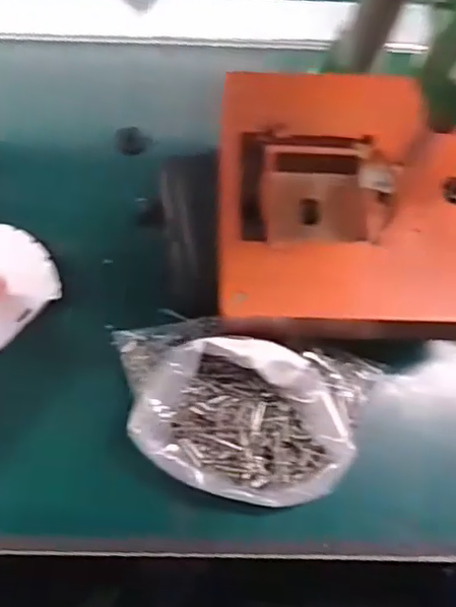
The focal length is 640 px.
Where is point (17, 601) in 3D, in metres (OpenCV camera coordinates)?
(-0.169, 0.239, 0.499)

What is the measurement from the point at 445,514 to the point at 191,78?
33.0 cm

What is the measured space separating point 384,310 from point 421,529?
0.472ft

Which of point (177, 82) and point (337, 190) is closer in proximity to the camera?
point (337, 190)

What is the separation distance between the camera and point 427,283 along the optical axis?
1.175 feet

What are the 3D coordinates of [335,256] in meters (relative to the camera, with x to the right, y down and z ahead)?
(0.059, -0.026, 0.360)

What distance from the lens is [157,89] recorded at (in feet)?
1.48

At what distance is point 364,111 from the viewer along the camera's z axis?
384 mm

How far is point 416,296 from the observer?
358 millimetres

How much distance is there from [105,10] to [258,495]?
0.40 meters

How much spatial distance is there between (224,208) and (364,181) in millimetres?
88

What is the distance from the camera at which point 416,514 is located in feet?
1.32

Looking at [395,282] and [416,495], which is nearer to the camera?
[395,282]

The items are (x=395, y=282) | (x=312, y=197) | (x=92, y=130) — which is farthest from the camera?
(x=92, y=130)

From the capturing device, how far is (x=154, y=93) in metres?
0.45

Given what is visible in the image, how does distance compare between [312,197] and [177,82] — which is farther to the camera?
[177,82]

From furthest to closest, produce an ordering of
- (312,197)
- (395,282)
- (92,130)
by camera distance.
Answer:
(92,130) → (312,197) → (395,282)

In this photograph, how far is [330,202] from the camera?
0.39 metres

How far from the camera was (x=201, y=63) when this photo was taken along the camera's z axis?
1.489 ft

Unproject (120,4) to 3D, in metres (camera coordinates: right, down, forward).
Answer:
(-0.089, -0.243, 0.526)

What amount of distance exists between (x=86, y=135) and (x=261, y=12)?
198 millimetres

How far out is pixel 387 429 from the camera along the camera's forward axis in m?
0.42
